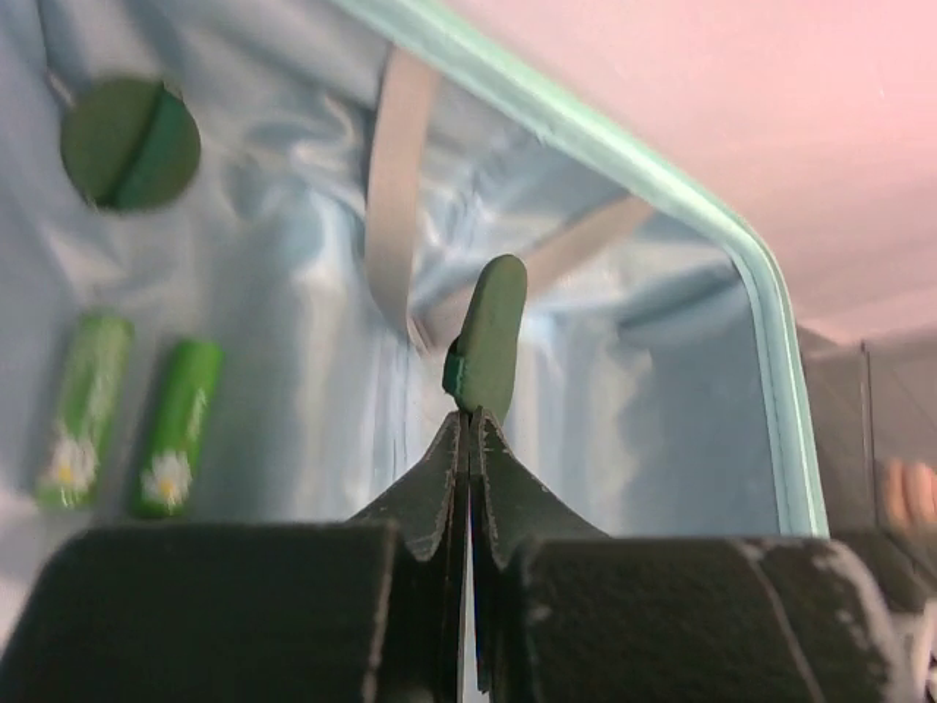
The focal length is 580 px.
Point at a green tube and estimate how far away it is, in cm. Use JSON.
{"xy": [95, 362], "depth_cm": 20.1}
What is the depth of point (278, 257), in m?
0.24
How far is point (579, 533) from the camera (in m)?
0.07
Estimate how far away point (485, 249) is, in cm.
30.5
